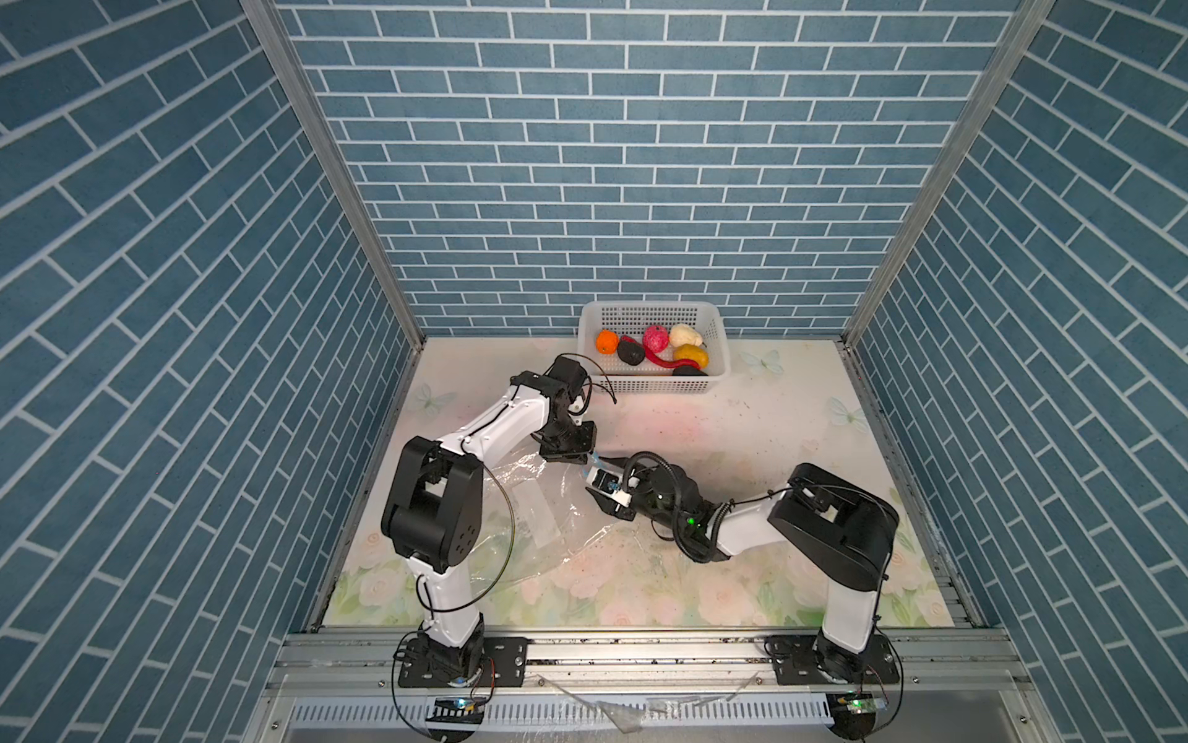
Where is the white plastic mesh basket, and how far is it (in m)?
(606, 373), 1.163 m
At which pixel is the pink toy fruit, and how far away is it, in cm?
(656, 337), 115.6 cm
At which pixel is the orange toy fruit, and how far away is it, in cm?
(606, 342), 116.1 cm
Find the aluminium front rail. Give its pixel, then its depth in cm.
(300, 663), 76.6 cm
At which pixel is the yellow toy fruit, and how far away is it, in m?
(683, 351), 1.125 m
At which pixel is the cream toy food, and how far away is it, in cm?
(680, 334), 116.3 cm
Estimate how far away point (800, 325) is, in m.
1.252
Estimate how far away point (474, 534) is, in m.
0.535
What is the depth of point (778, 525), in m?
0.513
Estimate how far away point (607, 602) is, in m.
0.814
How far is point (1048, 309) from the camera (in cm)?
70.4
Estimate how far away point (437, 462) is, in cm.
52.9
